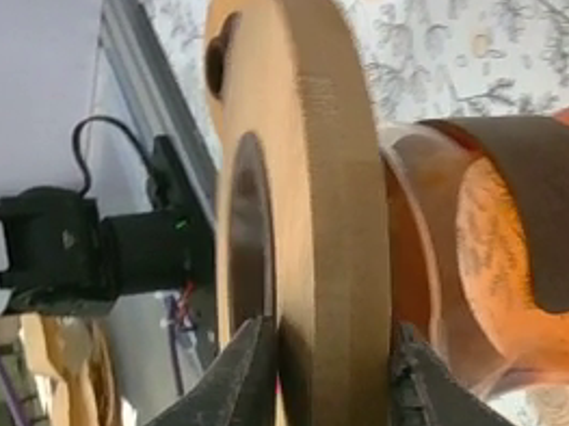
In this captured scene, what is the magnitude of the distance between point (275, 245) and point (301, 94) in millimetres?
30

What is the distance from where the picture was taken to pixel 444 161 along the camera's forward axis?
0.602ft

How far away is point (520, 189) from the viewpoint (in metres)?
0.18

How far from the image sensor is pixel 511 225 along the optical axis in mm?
181

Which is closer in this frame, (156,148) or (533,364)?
(533,364)

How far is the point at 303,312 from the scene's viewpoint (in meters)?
0.13

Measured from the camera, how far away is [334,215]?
0.427 feet

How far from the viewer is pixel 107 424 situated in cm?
93.6

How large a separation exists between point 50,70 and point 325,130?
0.81 metres

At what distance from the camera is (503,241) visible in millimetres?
179

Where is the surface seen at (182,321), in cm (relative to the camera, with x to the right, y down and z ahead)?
(-8.0, 8.7, 68.2)

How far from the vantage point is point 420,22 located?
37.1 cm

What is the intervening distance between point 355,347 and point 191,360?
0.58m

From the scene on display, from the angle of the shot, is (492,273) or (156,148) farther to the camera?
(156,148)

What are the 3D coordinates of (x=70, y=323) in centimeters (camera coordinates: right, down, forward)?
(-23.9, 12.4, 96.4)

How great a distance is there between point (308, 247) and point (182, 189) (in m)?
0.55

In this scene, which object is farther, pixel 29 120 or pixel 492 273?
pixel 29 120

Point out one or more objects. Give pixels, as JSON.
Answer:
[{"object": "wooden ring", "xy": [301, 152]}]
